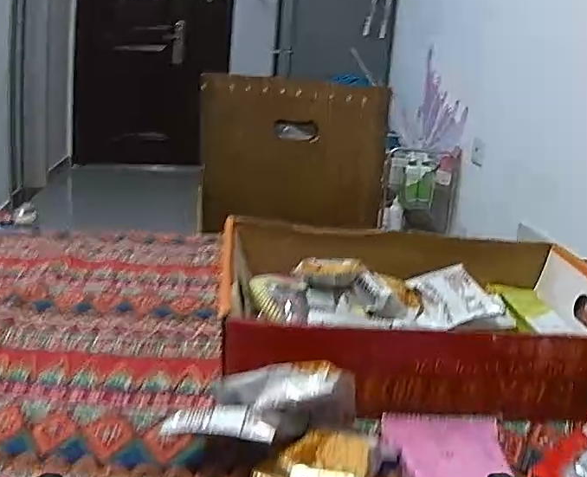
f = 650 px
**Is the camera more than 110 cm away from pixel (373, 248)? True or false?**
False

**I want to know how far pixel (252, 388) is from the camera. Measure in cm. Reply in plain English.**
Looking through the camera, pixel (252, 388) is about 34.8 cm away.

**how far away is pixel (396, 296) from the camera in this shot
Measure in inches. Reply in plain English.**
The z-distance from the camera to pixel (396, 296) is 21.3 in.

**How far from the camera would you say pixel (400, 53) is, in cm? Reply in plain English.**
Pixel (400, 53) lies at roughly 291.0 cm from the camera.

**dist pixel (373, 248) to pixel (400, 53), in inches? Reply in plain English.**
The actual distance between pixel (373, 248) and pixel (400, 53) is close to 98.8 in.

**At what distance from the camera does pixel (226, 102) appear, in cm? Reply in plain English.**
Pixel (226, 102) lies at roughly 129.0 cm from the camera.

